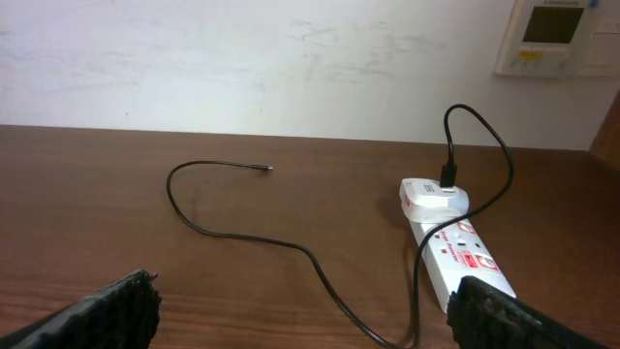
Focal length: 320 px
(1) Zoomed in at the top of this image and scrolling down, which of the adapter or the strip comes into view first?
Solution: the adapter
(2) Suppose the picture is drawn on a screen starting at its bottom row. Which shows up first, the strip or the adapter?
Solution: the strip
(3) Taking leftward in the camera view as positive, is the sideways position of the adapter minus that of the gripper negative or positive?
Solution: negative
